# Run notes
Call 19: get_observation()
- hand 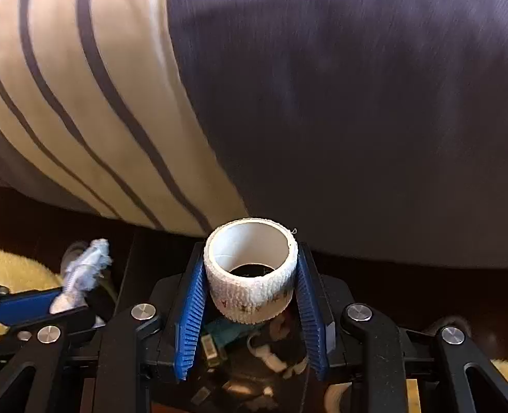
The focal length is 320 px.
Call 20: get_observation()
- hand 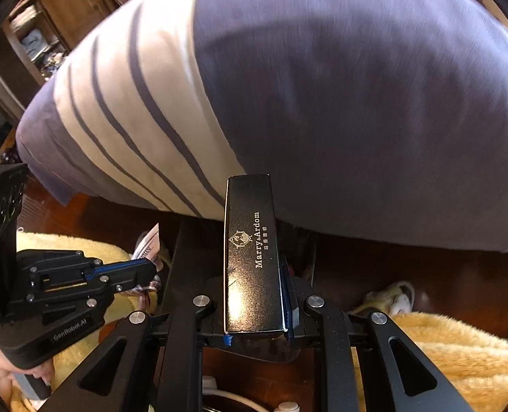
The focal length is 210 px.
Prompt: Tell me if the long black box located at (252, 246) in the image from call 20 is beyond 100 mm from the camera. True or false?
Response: False.

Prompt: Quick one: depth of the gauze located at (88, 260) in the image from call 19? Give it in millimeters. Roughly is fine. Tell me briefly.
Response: Estimated at 167 mm.

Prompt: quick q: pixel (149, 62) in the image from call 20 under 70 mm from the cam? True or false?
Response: False.

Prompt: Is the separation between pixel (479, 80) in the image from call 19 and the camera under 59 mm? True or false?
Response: False.

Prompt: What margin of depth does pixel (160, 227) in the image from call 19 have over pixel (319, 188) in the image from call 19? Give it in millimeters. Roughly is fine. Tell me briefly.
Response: 122 mm, approximately.

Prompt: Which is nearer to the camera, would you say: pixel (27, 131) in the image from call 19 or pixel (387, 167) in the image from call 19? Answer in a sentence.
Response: Pixel (387, 167) in the image from call 19 is closer to the camera.

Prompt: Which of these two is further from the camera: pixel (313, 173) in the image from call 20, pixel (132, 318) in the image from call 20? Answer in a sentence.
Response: The farther one is pixel (313, 173) in the image from call 20.

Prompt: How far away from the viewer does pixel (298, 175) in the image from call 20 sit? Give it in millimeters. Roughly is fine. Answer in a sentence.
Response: It's 150 mm away.

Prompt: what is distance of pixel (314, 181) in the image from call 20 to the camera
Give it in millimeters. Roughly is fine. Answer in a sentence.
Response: The depth is 151 mm.

